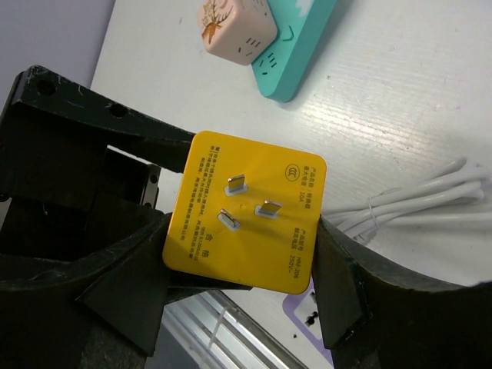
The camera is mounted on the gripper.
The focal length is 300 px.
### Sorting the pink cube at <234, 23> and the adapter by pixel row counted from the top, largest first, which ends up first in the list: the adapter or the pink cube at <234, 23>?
the adapter

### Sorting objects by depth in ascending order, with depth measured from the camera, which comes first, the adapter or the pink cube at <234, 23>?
the adapter

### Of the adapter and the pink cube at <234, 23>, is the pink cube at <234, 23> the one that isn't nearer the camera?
yes

